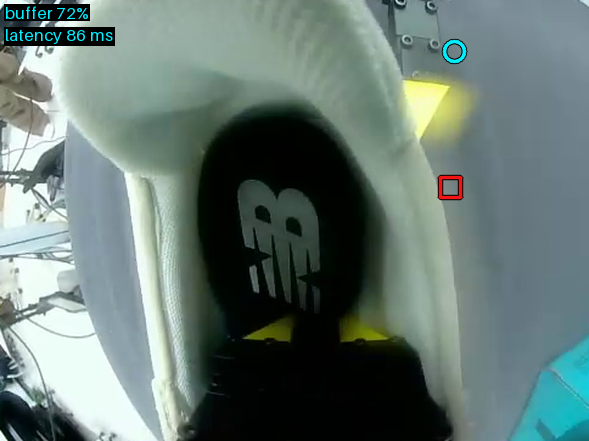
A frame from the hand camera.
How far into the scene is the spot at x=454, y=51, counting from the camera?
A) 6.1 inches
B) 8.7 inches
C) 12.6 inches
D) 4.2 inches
D
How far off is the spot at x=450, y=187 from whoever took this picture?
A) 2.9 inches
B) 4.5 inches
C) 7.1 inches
B
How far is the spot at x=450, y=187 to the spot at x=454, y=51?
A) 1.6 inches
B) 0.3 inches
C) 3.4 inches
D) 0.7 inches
C
